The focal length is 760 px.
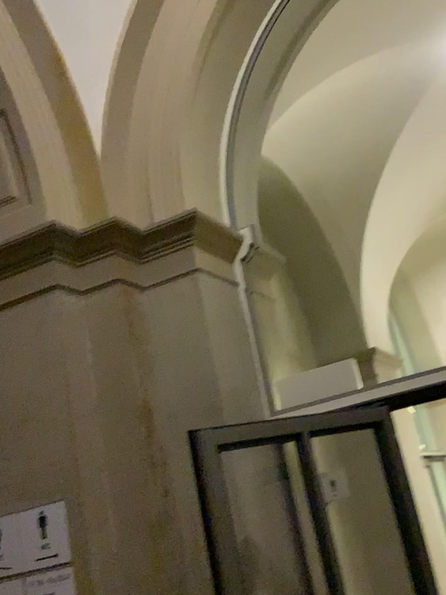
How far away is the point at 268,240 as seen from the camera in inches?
153

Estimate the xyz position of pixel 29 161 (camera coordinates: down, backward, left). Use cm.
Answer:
(-56, -312, 79)

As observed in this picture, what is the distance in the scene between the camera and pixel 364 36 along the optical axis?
4.82 m

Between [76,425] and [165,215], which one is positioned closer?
[76,425]

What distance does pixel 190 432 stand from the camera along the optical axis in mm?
2802

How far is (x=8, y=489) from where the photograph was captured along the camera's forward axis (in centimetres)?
289

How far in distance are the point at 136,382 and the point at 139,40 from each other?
1474 mm

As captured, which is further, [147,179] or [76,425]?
[147,179]

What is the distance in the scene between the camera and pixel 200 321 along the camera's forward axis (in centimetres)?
308

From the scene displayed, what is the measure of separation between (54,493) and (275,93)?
2.31m

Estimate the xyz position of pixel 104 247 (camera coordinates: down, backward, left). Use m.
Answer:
(-0.20, -3.04, 0.47)

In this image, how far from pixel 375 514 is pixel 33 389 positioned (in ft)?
4.35

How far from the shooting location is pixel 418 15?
4821mm

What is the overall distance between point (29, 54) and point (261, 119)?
1.22 meters

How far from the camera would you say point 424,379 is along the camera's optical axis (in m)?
2.92

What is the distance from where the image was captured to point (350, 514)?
2605 mm

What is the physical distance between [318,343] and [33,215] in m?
1.45

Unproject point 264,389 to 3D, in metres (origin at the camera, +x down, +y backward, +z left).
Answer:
(0.38, -3.18, -0.17)

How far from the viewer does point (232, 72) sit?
3522 mm

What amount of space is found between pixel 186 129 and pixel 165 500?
4.99 ft
